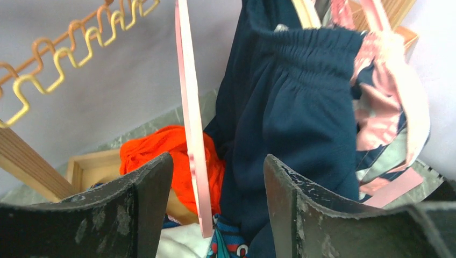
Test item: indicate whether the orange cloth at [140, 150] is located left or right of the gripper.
I'm going with left.

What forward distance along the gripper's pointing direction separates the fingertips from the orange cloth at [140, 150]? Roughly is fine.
About 21 cm.

